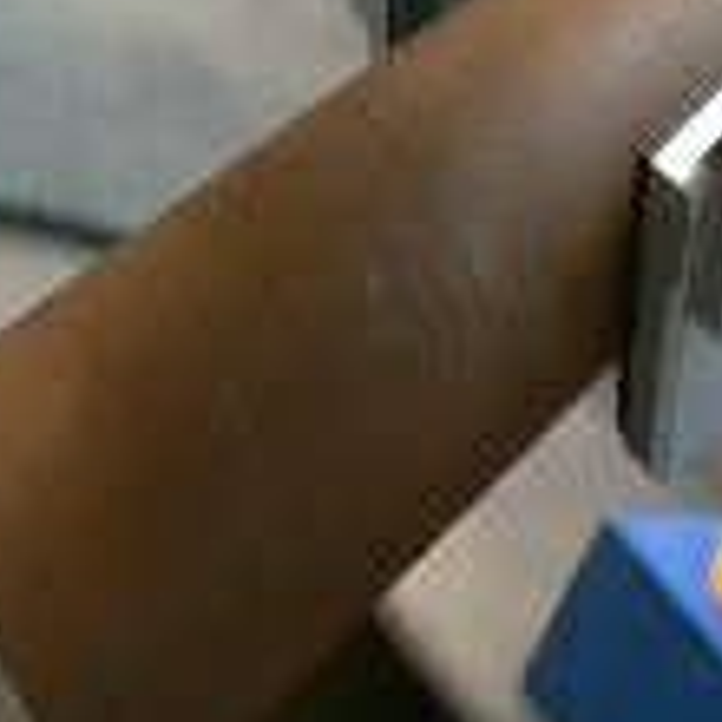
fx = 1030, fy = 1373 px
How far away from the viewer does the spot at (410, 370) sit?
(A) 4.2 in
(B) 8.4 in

A

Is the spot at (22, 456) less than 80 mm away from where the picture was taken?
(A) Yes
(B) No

B

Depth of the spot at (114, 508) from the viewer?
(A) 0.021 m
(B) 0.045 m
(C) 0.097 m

C

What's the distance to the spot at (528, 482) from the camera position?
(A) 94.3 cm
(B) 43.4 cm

B

